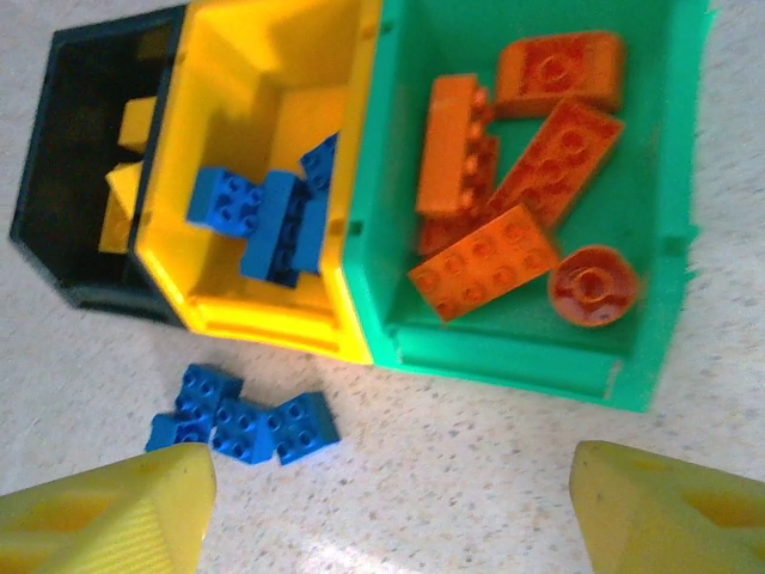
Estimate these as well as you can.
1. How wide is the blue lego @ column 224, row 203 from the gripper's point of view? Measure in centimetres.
Something like 3.5 cm.
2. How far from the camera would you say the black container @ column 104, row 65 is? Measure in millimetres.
About 311 mm from the camera.
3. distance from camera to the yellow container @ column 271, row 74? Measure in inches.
It's 11.6 in away.
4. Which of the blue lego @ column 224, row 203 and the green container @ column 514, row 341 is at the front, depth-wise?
Looks like the green container.
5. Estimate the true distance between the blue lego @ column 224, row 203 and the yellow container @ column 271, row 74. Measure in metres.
Estimated: 0.102 m.
